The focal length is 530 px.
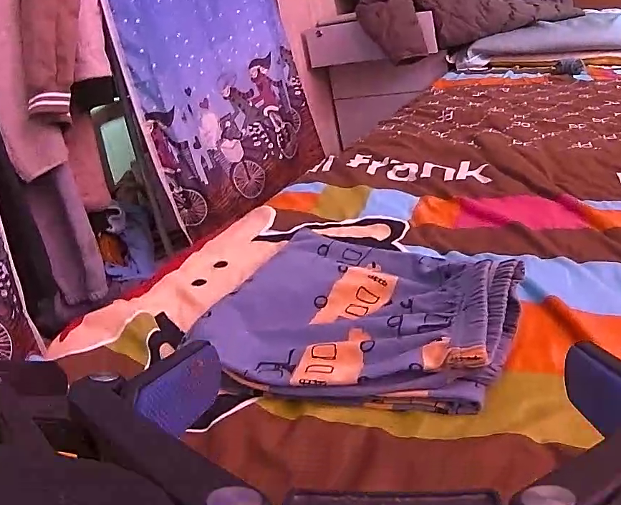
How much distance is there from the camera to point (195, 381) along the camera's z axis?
0.367 ft

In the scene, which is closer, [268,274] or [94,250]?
[268,274]

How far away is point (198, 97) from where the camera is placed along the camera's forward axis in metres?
1.152

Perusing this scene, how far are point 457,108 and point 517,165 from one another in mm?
413

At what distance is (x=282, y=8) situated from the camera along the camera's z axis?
153.3cm

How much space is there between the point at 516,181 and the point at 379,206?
18.0 centimetres

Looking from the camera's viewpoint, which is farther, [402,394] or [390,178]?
[390,178]

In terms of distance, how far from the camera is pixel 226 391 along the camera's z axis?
14.05 inches

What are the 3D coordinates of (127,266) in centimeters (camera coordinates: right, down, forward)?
(-43.6, 3.8, 122.5)

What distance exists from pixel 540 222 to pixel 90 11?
33.89 inches

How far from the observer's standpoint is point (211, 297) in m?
0.486

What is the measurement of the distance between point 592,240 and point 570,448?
0.284m

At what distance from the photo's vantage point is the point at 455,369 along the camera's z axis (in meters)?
0.333

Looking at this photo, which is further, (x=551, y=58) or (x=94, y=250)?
(x=551, y=58)

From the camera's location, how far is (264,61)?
128.3 centimetres

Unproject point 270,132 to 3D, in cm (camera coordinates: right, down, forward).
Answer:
(-10.4, -29.8, 131.8)

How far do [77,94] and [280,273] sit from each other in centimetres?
67.9

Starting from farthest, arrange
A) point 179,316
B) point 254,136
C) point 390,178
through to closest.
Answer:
point 254,136 > point 390,178 > point 179,316

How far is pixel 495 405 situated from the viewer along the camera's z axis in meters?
0.304

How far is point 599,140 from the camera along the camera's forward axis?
0.735 m

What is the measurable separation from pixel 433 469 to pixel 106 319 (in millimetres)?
310

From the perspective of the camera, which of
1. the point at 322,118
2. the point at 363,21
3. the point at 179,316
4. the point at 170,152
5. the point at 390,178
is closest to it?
the point at 179,316

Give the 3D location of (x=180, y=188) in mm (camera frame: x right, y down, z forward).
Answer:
(-283, -135, 1135)
